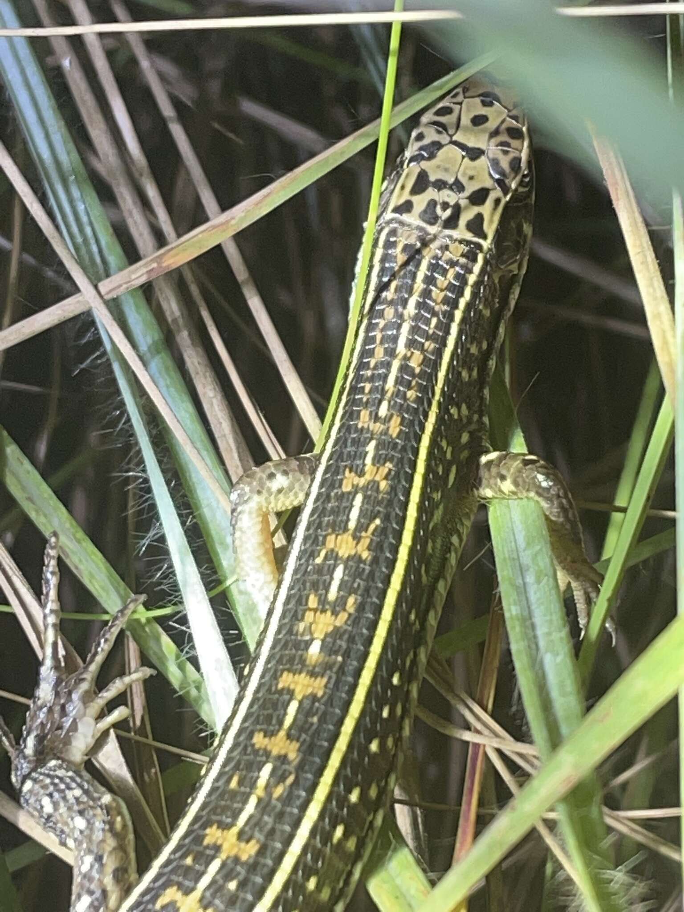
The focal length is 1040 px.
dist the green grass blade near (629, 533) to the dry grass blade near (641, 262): 3.4 centimeters
